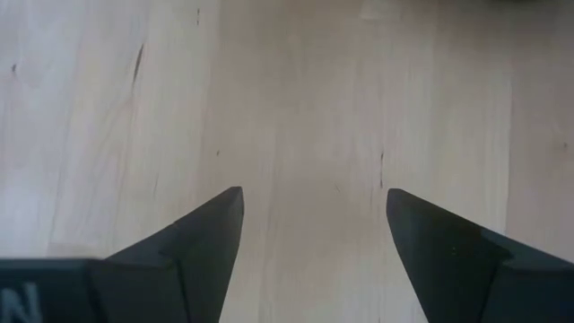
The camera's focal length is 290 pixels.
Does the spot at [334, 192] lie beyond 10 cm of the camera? Yep
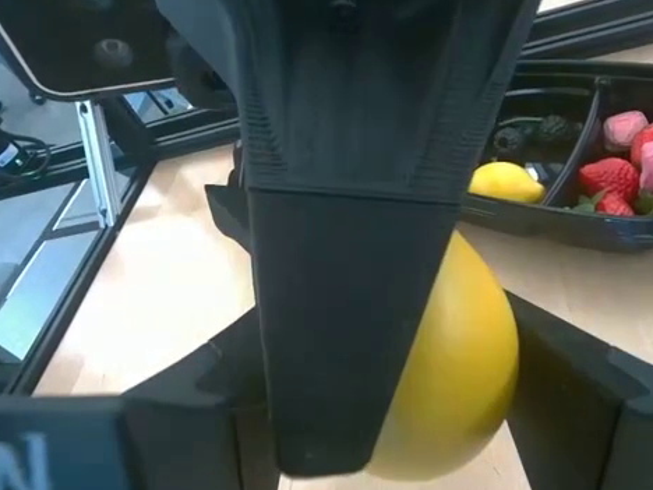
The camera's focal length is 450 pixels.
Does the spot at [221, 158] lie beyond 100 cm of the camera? Nope
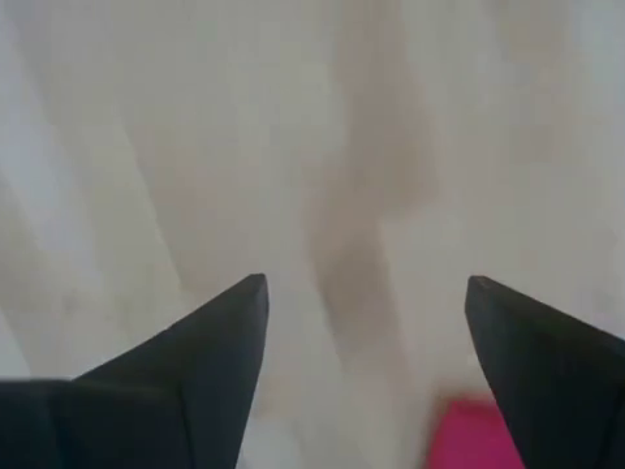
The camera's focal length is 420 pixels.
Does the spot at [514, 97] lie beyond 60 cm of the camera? Nope
